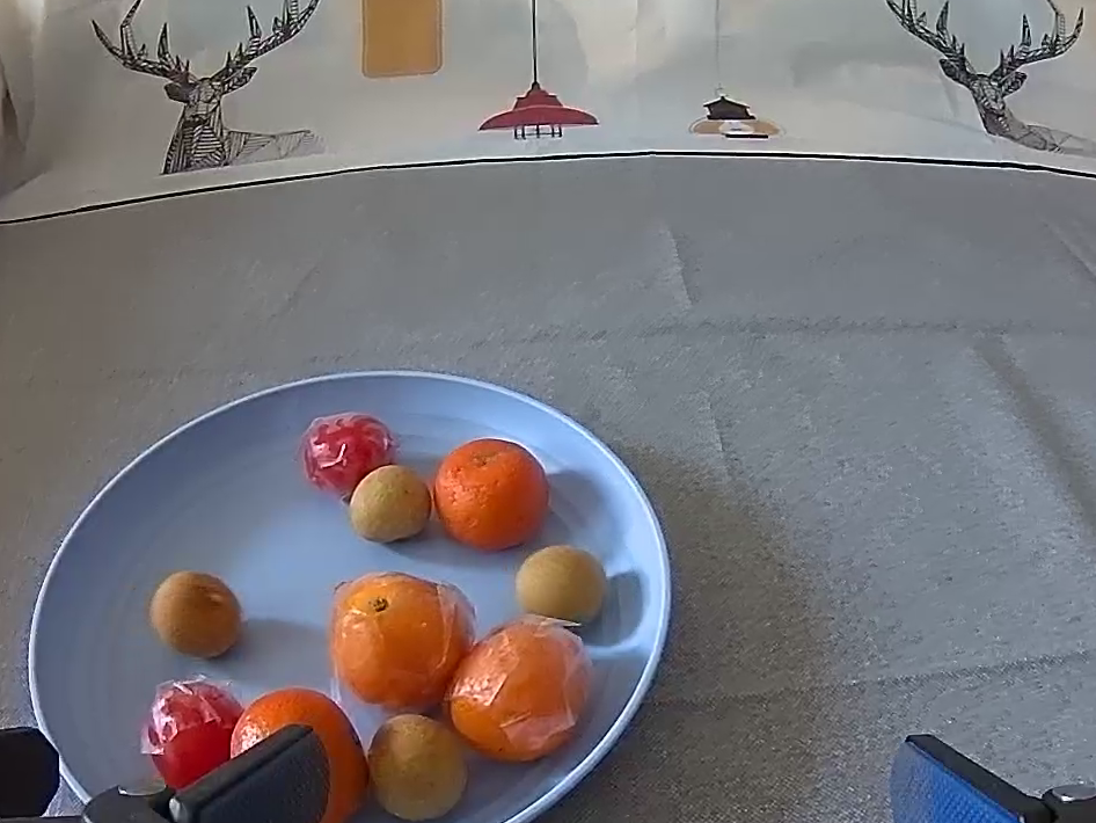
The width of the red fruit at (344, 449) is 3cm.
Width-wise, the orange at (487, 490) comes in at 4cm.
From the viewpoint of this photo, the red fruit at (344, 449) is 28cm away.
